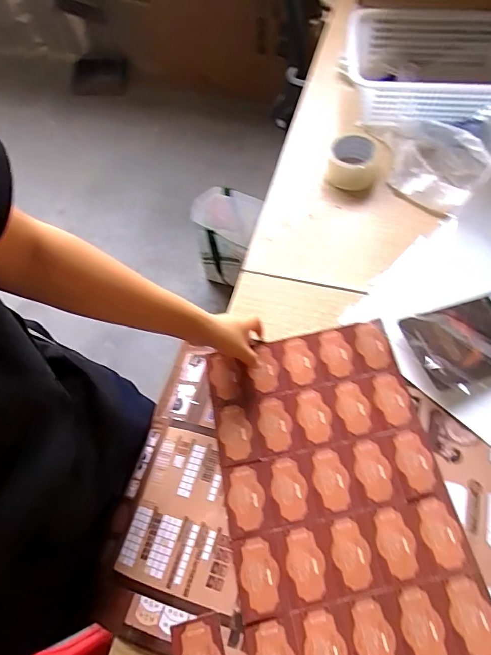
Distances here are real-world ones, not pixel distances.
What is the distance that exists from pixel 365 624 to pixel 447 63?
3.438ft

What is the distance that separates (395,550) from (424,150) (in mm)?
693

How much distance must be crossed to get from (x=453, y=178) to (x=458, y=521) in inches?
23.34

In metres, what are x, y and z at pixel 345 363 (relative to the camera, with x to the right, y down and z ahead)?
(0.147, 0.054, 0.566)

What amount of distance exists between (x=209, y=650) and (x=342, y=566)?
17.0 centimetres

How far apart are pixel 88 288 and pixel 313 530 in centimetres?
37.3

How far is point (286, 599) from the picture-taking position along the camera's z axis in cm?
43.1

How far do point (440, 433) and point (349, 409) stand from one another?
122 mm

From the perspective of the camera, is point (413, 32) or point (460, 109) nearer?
point (460, 109)

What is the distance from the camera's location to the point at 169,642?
1.392 feet

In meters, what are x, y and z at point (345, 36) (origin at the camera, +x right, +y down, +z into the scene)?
(0.226, -0.646, 0.895)

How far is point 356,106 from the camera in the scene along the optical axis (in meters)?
0.839

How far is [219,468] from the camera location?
511mm

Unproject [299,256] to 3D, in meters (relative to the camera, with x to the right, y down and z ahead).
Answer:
(0.092, -0.119, 0.668)

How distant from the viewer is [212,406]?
0.555 meters

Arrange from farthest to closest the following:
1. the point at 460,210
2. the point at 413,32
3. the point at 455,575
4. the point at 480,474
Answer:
the point at 413,32
the point at 460,210
the point at 480,474
the point at 455,575

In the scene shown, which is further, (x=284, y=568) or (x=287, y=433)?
(x=287, y=433)

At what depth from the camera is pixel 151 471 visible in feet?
1.744

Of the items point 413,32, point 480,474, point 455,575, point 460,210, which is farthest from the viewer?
point 413,32

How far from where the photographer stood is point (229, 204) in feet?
4.733

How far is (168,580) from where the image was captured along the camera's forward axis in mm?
454

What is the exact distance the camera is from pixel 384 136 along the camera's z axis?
0.805 m

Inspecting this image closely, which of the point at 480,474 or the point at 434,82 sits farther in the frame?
the point at 434,82
